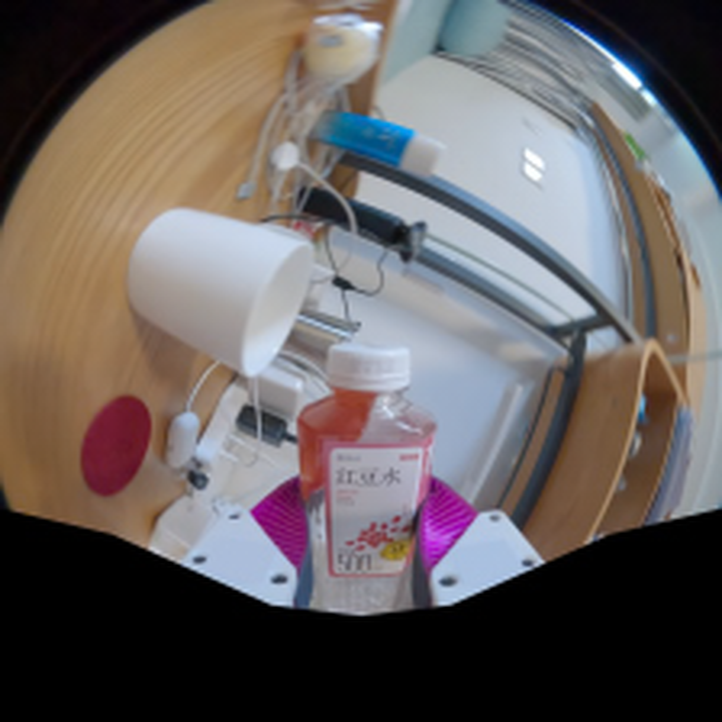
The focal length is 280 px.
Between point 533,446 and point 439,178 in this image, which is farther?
point 533,446

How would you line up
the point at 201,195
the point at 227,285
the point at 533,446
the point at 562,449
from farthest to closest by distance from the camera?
the point at 533,446 → the point at 562,449 → the point at 201,195 → the point at 227,285

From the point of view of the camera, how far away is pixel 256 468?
0.427 metres

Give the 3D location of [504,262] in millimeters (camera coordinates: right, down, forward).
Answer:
(294, -202, 506)

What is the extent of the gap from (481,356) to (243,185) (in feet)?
1.497

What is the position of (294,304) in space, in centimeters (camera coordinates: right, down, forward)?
(-4.2, -3.5, 17.2)

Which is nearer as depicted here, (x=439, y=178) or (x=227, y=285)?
(x=227, y=285)

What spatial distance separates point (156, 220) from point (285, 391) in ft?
0.781

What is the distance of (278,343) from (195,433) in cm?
15.1

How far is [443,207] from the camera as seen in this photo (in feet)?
1.640

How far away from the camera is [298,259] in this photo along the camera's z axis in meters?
0.144

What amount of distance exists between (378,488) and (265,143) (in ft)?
0.783

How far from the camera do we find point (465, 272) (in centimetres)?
44.2

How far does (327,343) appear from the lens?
0.311 metres

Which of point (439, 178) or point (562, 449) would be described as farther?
point (562, 449)

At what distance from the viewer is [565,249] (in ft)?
1.781

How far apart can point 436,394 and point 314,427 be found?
0.394 metres

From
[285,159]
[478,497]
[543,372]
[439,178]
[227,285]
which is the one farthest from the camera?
[543,372]

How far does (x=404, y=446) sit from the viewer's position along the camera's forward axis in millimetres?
101

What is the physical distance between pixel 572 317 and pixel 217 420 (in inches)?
28.56

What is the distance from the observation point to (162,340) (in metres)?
0.166

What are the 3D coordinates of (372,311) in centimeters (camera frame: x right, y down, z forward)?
(1.7, -8.2, 46.5)

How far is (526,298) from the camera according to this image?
497 mm
